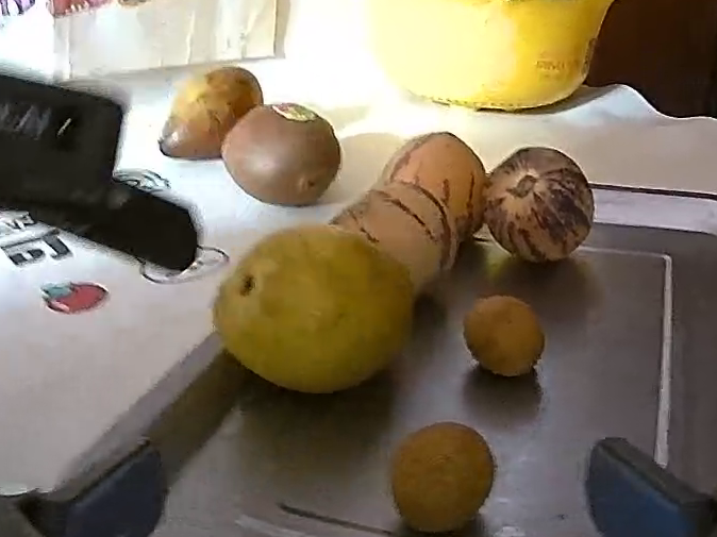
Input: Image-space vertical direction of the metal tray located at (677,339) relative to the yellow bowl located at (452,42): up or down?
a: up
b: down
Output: b
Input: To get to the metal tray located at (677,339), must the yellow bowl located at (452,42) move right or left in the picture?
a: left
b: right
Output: b
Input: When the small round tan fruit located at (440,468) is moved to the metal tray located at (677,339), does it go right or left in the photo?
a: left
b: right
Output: b
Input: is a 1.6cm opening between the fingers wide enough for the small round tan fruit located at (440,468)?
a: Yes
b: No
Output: b
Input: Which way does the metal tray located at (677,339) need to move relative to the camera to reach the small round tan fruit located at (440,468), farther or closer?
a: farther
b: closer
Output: b
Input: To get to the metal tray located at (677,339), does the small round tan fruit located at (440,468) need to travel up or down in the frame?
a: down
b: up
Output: b
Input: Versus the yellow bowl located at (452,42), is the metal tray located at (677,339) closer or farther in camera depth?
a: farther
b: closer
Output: b
